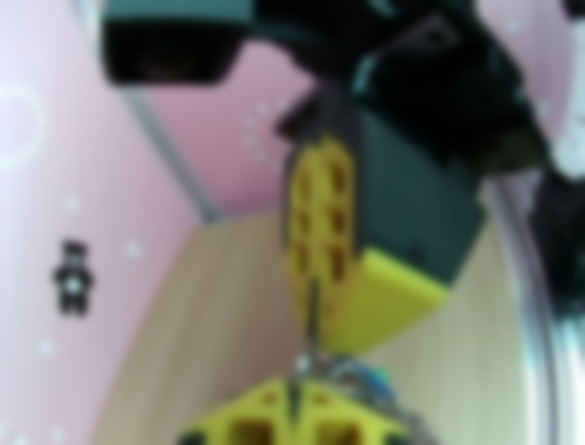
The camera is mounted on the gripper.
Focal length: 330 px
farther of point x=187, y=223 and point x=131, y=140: Point x=187, y=223
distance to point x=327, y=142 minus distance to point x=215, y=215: -801mm
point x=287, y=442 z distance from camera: 58mm
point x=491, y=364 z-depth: 293mm
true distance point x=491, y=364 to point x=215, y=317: 448mm
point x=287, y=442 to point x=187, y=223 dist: 831mm
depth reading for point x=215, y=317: 553mm
